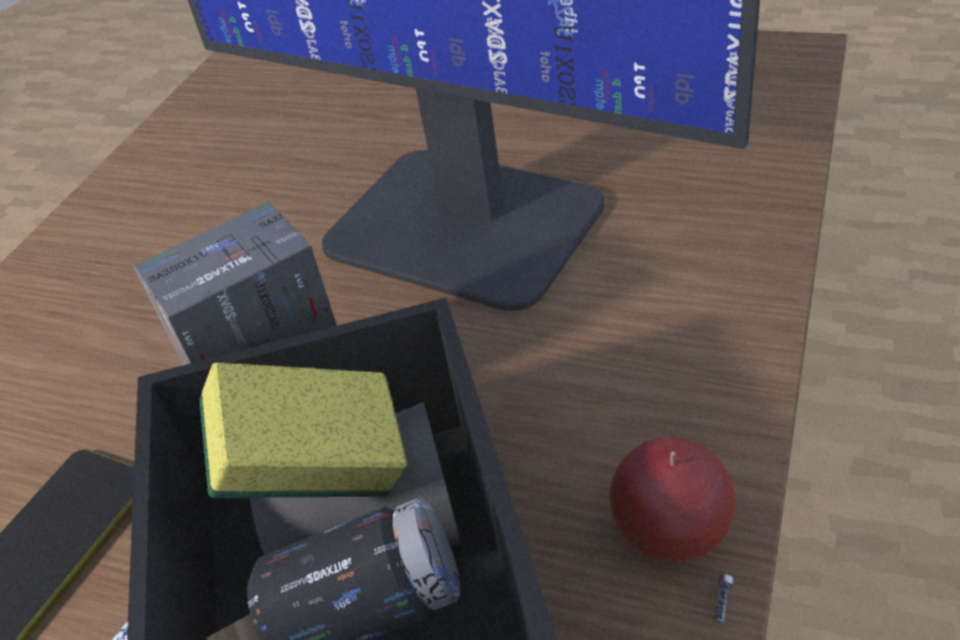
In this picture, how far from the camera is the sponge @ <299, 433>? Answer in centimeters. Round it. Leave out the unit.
51
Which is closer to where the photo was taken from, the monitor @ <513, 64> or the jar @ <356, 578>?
jar
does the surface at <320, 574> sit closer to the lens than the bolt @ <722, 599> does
yes
